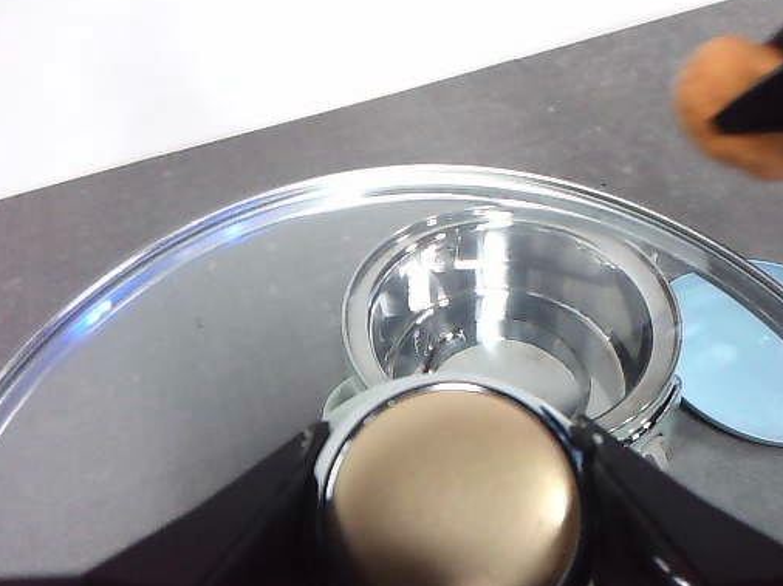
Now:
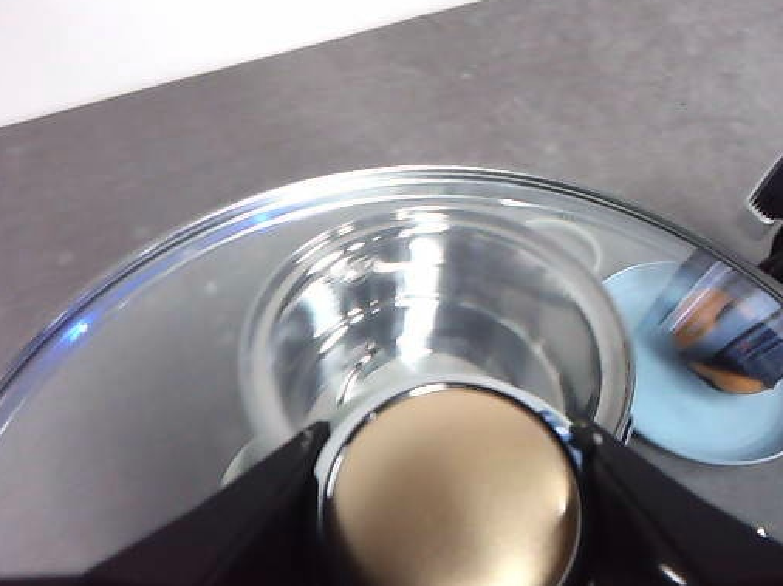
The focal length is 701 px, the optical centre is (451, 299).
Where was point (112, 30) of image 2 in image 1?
[249, 74]
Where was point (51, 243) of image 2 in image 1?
hidden
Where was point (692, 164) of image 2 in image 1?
[767, 182]
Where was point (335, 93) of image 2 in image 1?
[432, 126]
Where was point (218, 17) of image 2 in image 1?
[336, 63]
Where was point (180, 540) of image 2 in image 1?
on the gripper
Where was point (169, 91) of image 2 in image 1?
[292, 127]
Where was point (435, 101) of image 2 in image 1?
[522, 131]
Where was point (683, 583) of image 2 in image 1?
on the gripper
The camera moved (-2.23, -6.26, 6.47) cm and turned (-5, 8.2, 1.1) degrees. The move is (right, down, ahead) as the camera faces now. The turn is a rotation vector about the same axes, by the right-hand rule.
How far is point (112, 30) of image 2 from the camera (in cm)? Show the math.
Match in image 1: (249, 74)
Lens distortion: small
With the camera's turn undone = (249, 74) rotated by (5, -8.2, -1.1) degrees = (120, -5)
Parallax in y = -5 − 30 = -35 px
Pixels from centre = -5 − 299 = -304 px
Depth = (focal length × move down − pixels from centre × move ahead) / parallax = (701 × (-6.26) − (-304) × 6.47) / (-35) = (-4388.26 − (-1966.88)) / (-35) = -2421.38 / (-35) = 69.2 cm
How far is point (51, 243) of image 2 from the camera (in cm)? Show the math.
Match in image 1: hidden, so can't triangulate
Depth ≈ 62.6 cm
